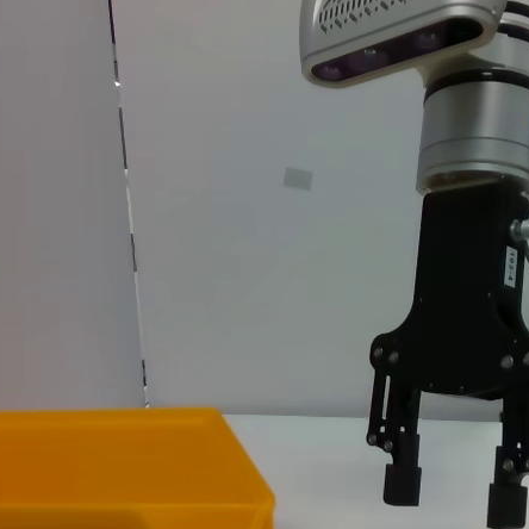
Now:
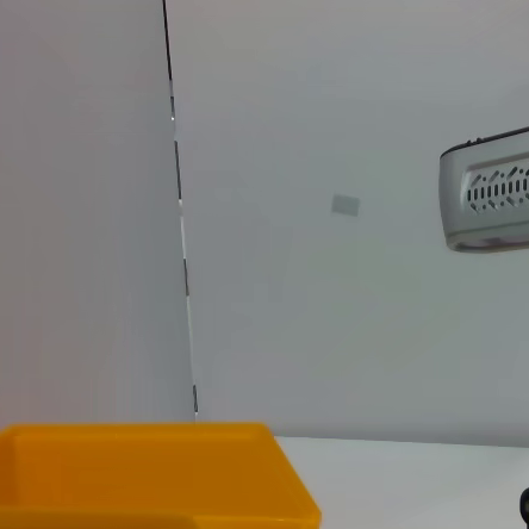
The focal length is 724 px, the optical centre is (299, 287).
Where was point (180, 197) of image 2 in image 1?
[126, 166]
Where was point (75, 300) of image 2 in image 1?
[15, 281]
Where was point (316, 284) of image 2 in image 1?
[268, 260]
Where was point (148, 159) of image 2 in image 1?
[90, 130]
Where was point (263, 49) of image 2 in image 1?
[211, 16]
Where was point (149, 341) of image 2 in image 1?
[95, 321]
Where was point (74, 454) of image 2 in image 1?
[15, 444]
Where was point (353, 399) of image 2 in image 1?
[306, 376]
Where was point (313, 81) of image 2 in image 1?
[263, 50]
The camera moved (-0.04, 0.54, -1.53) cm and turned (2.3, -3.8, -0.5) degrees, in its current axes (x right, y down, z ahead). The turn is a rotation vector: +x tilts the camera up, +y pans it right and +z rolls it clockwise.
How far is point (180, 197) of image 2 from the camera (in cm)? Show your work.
Same point in image 1: (126, 166)
Lens distortion: small
Corrected for the turn = (126, 166) rotated by (-2.3, 3.8, 0.5) degrees = (178, 196)
Parallax in x = 178 − 180 = -2 px, too small to triangulate
Estimated depth ≈ 83.8 cm
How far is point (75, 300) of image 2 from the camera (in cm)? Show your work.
Same point in image 1: (15, 281)
Lens distortion: small
Corrected for the turn = (15, 281) rotated by (-2.3, 3.8, 0.5) degrees = (69, 308)
Parallax in y = 308 − 300 = 8 px, too small to triangulate
Estimated depth ≈ 64.8 cm
